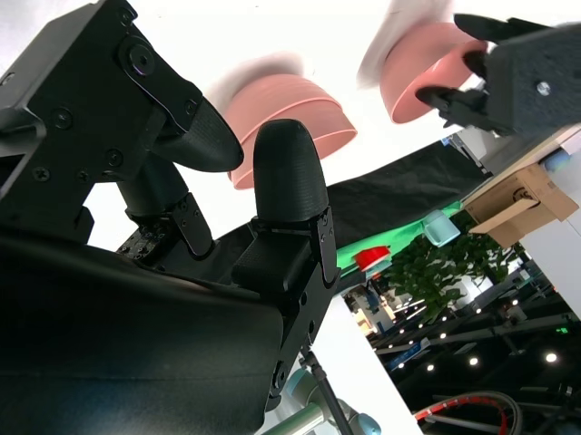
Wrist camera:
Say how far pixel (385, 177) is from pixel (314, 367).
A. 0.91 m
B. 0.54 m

B

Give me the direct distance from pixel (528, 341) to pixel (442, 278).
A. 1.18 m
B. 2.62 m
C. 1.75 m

C

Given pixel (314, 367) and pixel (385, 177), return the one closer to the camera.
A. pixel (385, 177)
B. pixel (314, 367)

B

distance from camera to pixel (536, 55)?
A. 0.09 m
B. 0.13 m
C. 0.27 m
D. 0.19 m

D

